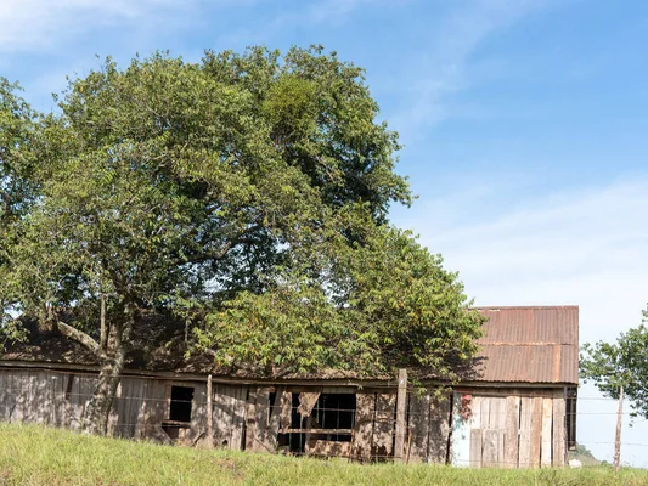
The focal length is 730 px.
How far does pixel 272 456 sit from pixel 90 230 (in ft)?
25.9

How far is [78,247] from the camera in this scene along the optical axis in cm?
1978

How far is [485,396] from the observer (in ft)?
70.0

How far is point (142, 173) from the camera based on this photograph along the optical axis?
20804mm

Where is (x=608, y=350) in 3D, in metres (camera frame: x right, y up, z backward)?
(11.86, -4.49, -30.75)

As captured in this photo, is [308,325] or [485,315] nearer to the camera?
[308,325]

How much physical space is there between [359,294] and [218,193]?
16.6ft

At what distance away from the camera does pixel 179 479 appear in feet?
43.2

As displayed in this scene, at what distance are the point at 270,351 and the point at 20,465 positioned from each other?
23.8 feet

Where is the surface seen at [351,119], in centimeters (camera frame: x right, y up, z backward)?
(92, 406, -2416)

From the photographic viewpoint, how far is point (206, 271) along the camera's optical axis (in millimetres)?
24634

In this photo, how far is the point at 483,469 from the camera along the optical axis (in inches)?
647

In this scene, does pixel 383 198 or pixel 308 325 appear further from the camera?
pixel 383 198

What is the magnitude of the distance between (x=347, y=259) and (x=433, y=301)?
2877mm

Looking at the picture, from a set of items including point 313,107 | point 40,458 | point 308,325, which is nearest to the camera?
point 40,458

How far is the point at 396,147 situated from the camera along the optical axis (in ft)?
83.1

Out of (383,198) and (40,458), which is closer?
(40,458)

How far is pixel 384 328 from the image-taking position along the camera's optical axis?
20432 millimetres

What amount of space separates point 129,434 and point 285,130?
1133 cm

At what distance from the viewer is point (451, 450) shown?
69.8 feet

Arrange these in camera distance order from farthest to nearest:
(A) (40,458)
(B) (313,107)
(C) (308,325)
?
1. (B) (313,107)
2. (C) (308,325)
3. (A) (40,458)

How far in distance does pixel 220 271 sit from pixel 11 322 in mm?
7227

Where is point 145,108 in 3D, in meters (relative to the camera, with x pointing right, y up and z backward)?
(-5.11, 3.84, -20.90)
